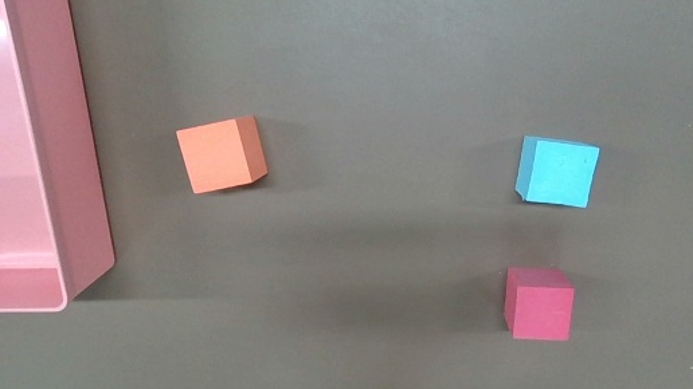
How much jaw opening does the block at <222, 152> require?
0.074 m
